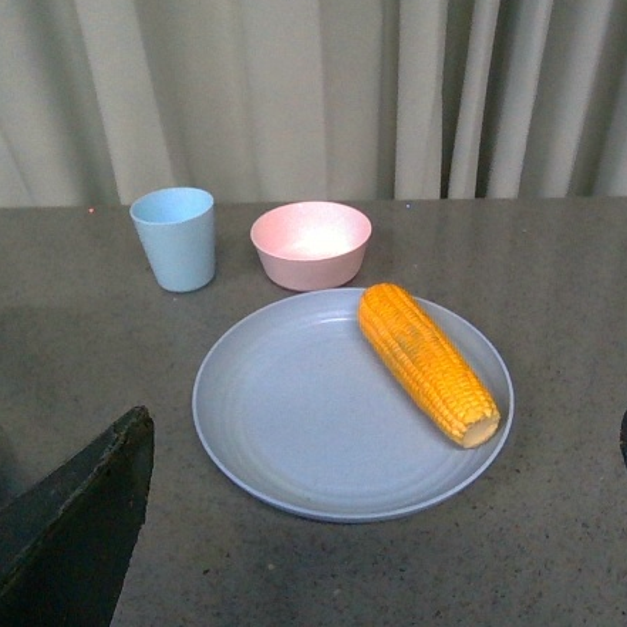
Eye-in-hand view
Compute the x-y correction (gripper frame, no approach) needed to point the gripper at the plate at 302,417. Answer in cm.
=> The alignment correction needed for the plate at 302,417 in the tool frame is 4 cm left and 21 cm down.
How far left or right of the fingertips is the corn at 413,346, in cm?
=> Lining my fingers up with the corn at 413,346 takes a sideways move of 4 cm right.
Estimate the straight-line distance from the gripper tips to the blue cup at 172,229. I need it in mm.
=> The gap between the jaw tips and the blue cup at 172,229 is about 440 mm.
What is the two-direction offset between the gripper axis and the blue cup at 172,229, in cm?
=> To center the blue cup at 172,229 on the tool axis, the gripper moves 16 cm left and 13 cm down.
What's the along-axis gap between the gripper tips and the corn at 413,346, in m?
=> Depth-wise, along the approach, the corn at 413,346 lies in front of the fingers by 0.26 m.
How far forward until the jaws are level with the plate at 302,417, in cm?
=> Only counting the approach direction, the plate at 302,417 is forward of the fingertip plane by 23 cm.
